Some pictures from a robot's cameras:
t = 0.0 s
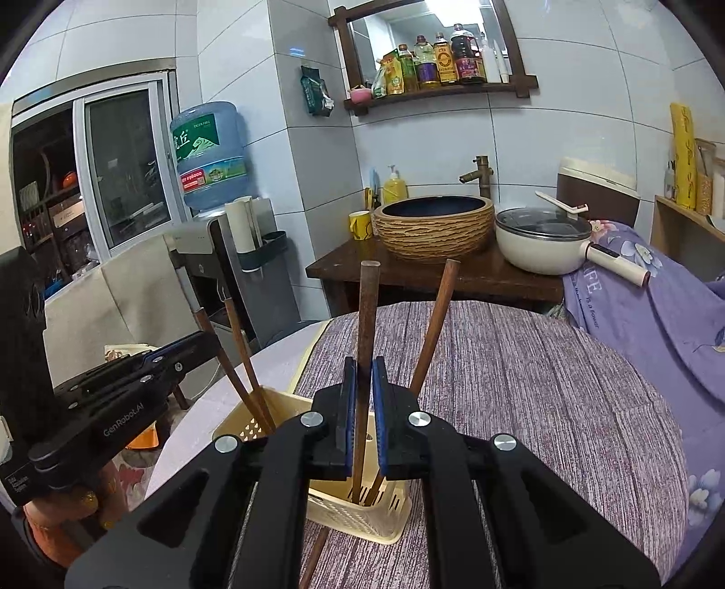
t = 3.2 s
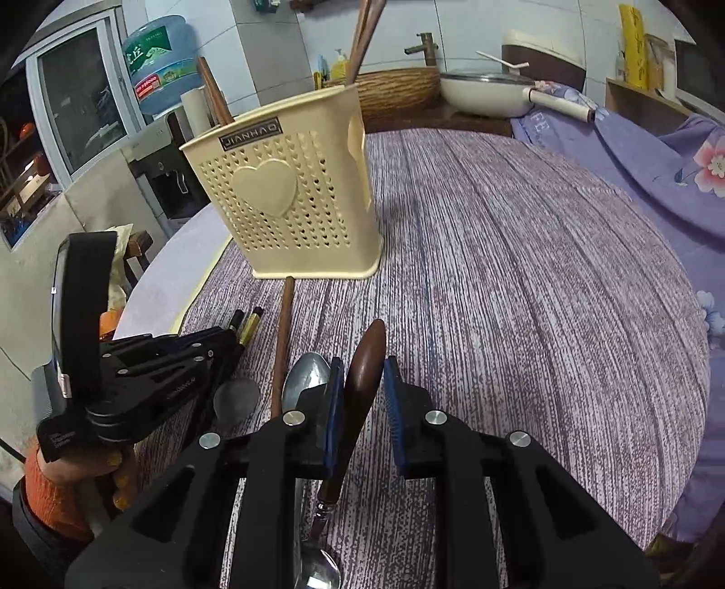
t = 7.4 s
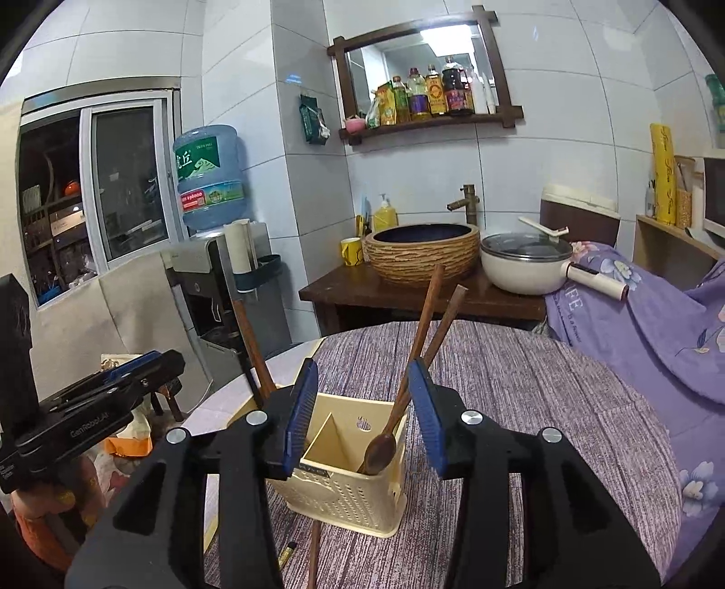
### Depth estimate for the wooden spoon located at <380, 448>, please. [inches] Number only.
5.1

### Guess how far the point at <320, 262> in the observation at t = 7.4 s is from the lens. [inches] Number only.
42.3

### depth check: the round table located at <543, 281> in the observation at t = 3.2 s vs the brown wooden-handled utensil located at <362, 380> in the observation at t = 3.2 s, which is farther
round table

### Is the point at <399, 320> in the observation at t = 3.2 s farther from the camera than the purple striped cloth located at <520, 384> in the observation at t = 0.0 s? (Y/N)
N.

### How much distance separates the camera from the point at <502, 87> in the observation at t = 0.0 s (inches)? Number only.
26.0

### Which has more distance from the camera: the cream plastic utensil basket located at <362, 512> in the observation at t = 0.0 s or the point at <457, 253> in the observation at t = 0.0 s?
point at <457, 253> in the observation at t = 0.0 s

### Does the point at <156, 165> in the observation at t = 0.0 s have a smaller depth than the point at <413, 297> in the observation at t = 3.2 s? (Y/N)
N.

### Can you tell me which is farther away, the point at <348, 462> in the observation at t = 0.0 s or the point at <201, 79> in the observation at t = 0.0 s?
point at <201, 79> in the observation at t = 0.0 s

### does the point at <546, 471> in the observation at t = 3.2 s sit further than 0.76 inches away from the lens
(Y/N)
Y.

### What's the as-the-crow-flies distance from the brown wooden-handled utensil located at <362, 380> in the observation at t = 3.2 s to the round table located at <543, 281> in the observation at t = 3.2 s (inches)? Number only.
7.1

